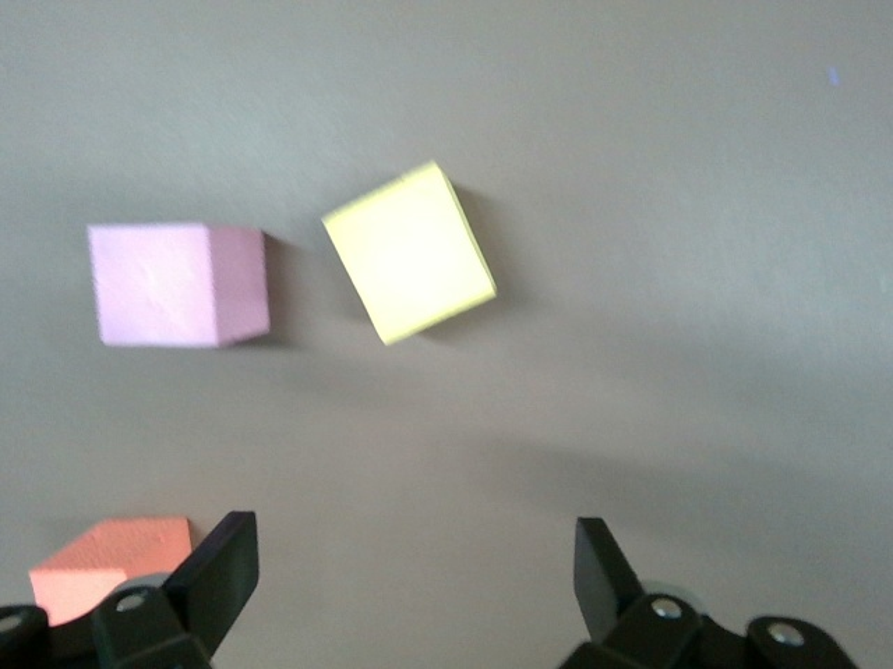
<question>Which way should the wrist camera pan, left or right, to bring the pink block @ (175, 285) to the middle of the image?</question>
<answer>Left.</answer>
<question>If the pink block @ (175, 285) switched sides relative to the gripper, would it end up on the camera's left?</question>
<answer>No.</answer>
